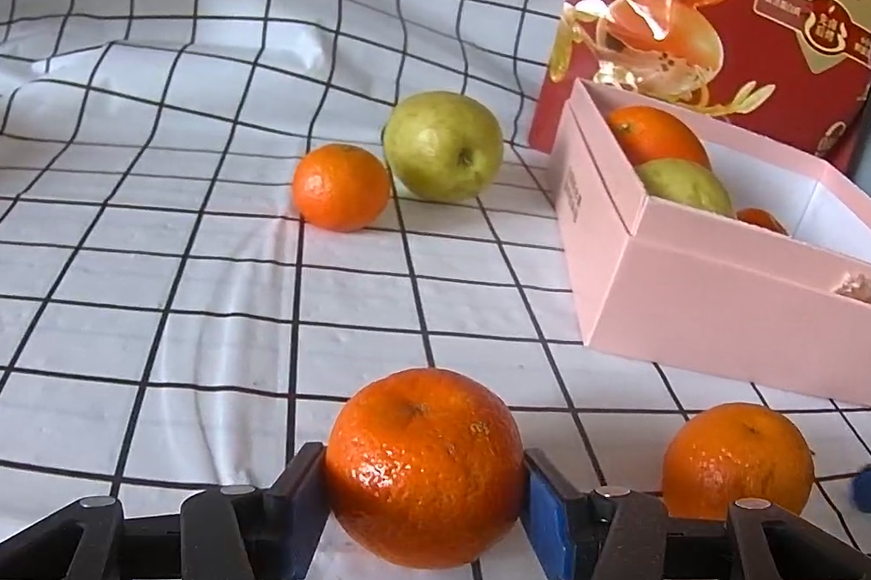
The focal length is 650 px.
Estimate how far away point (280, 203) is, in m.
0.298
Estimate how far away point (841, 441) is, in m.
0.225
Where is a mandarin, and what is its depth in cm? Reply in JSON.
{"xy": [424, 448], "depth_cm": 12.5}
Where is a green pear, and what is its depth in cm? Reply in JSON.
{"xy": [443, 143], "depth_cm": 29.9}
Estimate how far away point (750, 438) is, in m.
0.159
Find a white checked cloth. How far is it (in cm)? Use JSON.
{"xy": [29, 274], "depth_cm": 21.6}
